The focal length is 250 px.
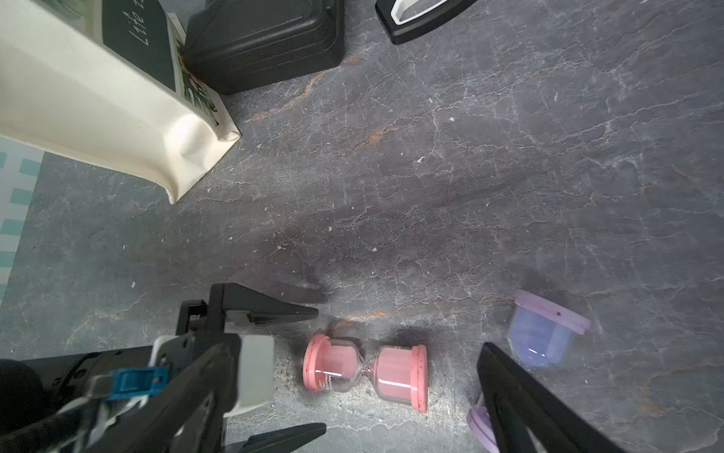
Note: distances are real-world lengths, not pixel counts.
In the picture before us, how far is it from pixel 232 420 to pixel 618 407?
1.103 ft

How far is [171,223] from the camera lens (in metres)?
0.350

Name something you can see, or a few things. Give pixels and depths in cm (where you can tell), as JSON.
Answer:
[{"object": "canvas bag", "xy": [97, 98], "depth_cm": 23.9}, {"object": "hourglass", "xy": [366, 371]}]

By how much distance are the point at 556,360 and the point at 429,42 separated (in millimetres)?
290

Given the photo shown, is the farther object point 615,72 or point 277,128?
point 277,128

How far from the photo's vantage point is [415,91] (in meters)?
0.267

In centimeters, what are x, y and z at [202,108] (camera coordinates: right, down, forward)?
(-18.2, -12.2, 29.9)

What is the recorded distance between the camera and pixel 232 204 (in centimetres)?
32.0

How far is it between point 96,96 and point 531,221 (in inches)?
16.07

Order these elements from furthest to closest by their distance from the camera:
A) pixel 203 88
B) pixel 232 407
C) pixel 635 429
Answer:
pixel 203 88
pixel 635 429
pixel 232 407

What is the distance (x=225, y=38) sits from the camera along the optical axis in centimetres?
28.2

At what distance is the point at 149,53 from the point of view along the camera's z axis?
25.3 centimetres

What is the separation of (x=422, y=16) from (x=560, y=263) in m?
0.258

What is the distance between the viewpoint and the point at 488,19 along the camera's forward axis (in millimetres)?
256

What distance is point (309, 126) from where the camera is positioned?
30.4 centimetres

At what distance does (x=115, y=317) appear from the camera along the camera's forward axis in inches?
13.83

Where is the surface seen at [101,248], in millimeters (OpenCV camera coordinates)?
(-391, 43, 388)

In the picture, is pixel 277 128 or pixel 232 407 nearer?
pixel 232 407
